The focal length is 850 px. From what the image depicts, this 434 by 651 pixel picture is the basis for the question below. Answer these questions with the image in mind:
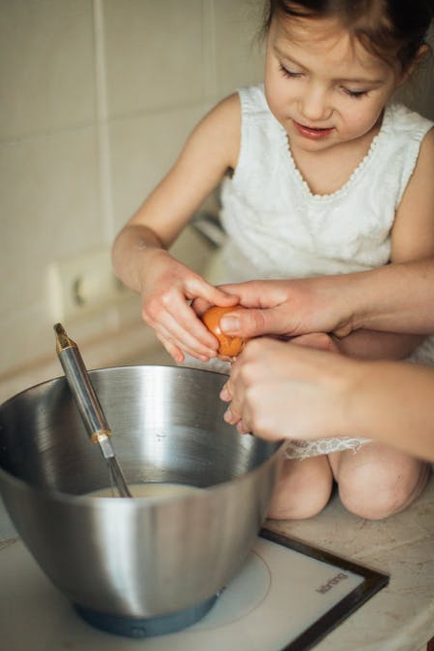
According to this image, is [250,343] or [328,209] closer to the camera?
[250,343]

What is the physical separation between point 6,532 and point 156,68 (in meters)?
0.68

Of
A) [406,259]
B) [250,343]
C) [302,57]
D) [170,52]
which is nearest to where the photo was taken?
[250,343]

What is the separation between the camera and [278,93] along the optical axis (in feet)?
2.82

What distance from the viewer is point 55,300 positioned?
1147 mm

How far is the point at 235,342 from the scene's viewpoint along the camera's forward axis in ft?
2.54

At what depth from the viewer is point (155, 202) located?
1.05m

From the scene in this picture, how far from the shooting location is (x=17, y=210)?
106 centimetres

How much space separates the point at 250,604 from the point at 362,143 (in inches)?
22.5

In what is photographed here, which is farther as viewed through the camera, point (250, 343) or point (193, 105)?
point (193, 105)

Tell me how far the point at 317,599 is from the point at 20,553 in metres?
0.27

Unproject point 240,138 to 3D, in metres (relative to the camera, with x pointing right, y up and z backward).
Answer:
(0.03, 0.23, -1.07)

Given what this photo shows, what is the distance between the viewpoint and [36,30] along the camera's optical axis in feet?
3.32

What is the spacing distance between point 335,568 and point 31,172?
2.00 ft

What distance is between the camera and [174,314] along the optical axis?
821 millimetres

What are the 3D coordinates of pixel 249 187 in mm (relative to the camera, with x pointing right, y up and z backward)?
(41, 177, -1086)

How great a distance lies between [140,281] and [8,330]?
257 millimetres

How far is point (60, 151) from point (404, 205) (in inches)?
17.3

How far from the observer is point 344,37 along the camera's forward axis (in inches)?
31.0

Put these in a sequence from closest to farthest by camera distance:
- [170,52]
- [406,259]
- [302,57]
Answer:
[302,57] < [406,259] < [170,52]

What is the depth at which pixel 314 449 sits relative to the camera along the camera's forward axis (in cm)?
88

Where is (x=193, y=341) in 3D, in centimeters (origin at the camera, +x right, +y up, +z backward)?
(-2, -2, -80)

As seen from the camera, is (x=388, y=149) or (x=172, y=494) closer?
(x=172, y=494)
